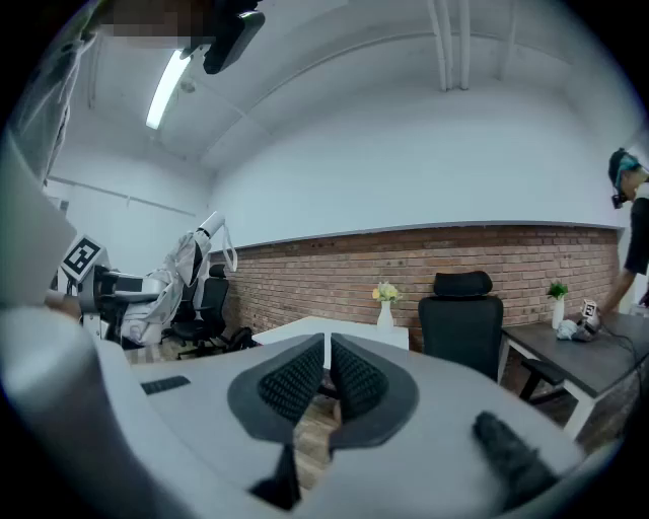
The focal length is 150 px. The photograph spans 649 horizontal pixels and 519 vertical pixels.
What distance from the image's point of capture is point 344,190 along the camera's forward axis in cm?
114.5

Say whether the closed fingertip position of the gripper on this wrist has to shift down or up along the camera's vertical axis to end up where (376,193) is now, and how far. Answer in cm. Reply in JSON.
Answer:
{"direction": "up", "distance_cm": 52.7}

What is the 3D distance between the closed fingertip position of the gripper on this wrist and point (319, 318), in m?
1.236

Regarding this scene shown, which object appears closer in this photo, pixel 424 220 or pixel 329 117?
pixel 424 220

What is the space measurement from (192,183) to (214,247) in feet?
5.471

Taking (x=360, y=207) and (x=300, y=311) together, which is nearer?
(x=360, y=207)

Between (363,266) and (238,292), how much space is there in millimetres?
1700

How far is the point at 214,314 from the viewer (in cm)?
154.2

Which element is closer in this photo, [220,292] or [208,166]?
[220,292]

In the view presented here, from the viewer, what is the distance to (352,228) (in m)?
1.076

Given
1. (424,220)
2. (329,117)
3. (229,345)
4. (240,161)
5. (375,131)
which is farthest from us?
(240,161)

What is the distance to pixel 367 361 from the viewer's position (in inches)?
2.76

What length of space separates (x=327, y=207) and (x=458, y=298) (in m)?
1.120

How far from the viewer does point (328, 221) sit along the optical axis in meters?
1.179

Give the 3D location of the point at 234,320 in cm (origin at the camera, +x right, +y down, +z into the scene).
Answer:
(-129.1, 87.2, 190.2)

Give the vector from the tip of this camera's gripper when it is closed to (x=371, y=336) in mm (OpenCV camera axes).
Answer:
(282, 412, 746)

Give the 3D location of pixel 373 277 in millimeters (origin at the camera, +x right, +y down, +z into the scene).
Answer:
(353, 134, 1106)

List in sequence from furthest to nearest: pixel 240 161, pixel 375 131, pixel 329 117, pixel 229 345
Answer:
pixel 240 161, pixel 229 345, pixel 329 117, pixel 375 131

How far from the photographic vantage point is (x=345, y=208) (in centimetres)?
112.2

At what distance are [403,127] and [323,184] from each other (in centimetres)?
84.2

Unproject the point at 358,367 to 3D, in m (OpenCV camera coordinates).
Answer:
(0.018, 0.061, 0.075)

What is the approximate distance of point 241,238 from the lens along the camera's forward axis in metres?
1.748

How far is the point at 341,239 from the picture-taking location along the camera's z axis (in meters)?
1.268

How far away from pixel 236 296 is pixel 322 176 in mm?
1856

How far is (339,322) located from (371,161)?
1.285 m

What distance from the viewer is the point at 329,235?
3.971ft

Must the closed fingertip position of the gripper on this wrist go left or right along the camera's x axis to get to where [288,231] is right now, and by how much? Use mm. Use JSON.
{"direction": "left", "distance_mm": 337}
